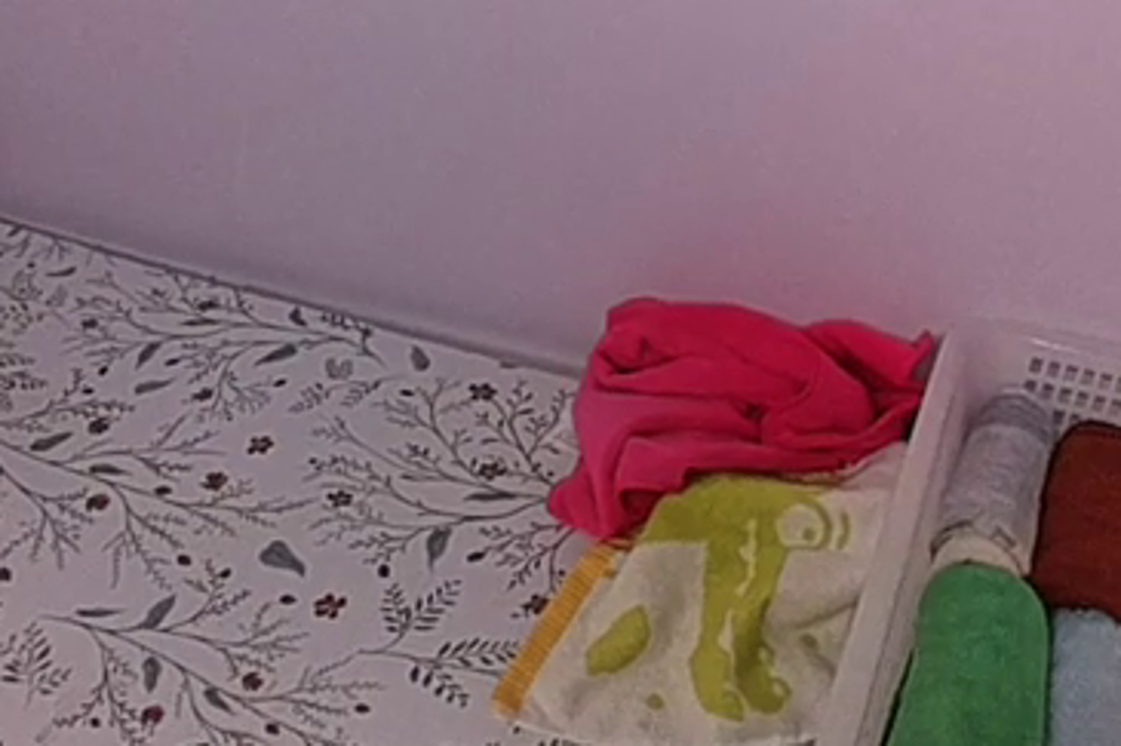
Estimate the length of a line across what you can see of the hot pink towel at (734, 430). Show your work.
True span ~ 17.0 cm
Edge pixels: (576, 407), (871, 451)
Span in the image = sqrt((871 - 576)**2 + (451 - 407)**2) = 298 px
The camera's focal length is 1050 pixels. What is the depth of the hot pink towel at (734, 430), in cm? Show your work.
Distance = focal length * true span / span in the image = 1050 * 17.0 / 298 = 59.9 cm
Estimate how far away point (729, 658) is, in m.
0.460
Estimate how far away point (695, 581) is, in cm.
50.5
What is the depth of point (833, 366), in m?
0.583
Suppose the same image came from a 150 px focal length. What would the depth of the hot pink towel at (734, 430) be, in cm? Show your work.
Distance = focal length * true span / span in the image = 150 * 17.0 / 298 = 8.6 cm
